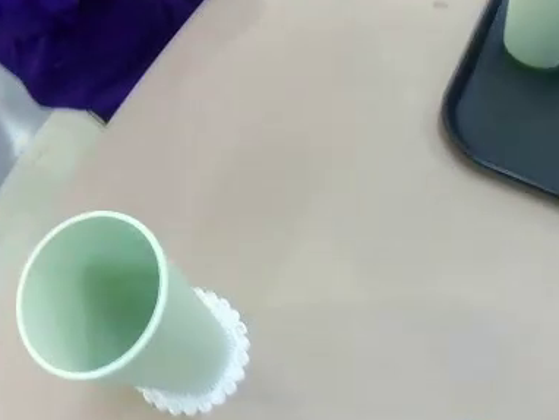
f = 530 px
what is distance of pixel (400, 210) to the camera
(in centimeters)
Approximately 40.4cm
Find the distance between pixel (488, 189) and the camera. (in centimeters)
Approximately 40.3cm
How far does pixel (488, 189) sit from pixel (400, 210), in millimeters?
Approximately 75mm
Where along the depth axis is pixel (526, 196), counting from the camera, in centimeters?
Approximately 39.6cm
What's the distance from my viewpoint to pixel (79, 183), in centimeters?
Approximately 45.5cm
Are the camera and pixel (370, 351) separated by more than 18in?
No
